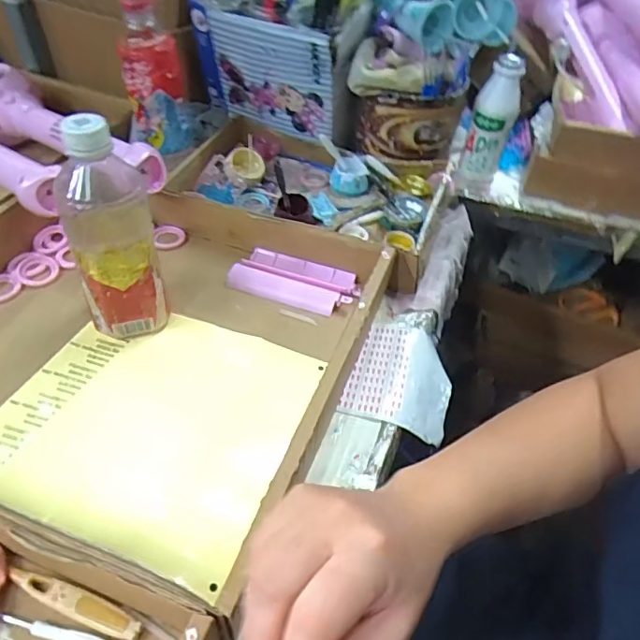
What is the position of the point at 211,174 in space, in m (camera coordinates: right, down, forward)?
(-0.124, -0.166, 0.599)

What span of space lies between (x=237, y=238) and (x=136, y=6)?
0.779 ft

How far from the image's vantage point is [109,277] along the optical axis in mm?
413

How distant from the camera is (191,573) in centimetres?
33.4

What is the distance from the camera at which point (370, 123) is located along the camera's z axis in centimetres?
64.0

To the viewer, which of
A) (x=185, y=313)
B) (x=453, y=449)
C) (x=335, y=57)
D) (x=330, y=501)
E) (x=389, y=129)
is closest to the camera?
(x=330, y=501)

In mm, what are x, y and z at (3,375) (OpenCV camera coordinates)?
(-271, 48, 448)

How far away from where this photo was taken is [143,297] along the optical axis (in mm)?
439

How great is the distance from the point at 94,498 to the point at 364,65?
508 millimetres

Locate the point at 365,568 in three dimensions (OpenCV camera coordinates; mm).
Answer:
(18, 100, 210)

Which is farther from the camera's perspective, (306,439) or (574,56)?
(574,56)

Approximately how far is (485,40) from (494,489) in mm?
515

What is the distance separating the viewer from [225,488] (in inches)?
15.02

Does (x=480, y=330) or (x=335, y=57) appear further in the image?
(x=480, y=330)

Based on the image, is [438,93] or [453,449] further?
[438,93]

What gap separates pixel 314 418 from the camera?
361 mm

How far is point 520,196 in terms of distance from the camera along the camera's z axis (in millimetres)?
663

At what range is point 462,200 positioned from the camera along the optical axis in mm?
657

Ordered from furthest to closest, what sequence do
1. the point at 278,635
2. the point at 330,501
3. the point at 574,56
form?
the point at 574,56 > the point at 330,501 > the point at 278,635

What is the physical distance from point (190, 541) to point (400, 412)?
19.1cm

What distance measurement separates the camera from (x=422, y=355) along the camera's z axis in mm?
483

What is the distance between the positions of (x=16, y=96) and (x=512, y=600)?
70.6 centimetres

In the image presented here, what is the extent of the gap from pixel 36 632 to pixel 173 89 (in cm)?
49.5
